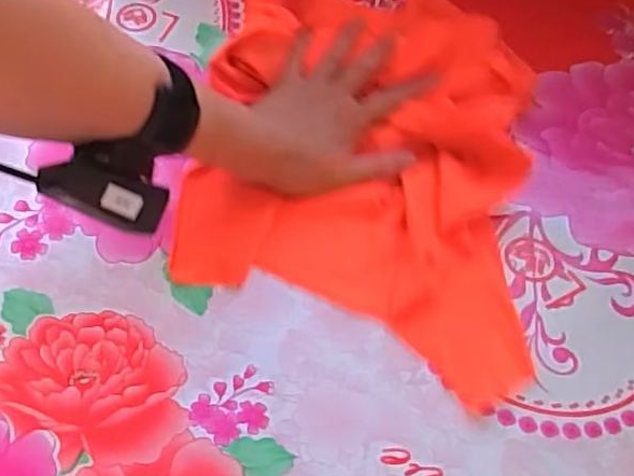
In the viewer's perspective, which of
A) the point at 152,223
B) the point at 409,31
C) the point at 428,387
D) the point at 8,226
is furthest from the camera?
the point at 409,31

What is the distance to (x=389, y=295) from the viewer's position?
444 mm

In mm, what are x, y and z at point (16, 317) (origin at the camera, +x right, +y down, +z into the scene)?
(-204, 54, 435)

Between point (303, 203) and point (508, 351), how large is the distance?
166mm

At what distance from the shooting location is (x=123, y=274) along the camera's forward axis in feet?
1.487

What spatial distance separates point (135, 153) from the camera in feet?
1.167

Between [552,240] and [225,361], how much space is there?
23.9cm

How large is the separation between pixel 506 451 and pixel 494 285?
10.4 centimetres

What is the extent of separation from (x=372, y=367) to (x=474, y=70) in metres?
0.230

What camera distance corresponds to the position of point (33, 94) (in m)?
0.288

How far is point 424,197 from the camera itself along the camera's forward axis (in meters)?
0.469

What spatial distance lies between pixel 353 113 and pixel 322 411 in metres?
0.217

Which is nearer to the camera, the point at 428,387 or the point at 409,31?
the point at 428,387

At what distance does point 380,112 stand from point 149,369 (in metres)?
0.252

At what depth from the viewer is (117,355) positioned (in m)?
0.424

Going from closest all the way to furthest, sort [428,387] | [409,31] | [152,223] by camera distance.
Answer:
[152,223] < [428,387] < [409,31]

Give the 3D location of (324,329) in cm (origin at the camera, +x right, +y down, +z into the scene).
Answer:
(0.4, 6.0, 43.7)

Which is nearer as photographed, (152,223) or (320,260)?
(152,223)

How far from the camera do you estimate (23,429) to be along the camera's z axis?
40.0 cm

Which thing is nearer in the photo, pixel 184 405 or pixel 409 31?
pixel 184 405

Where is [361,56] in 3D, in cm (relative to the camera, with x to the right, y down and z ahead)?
(3.3, -13.9, 50.9)

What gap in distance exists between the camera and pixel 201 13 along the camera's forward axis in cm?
57.3

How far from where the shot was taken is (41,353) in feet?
1.387
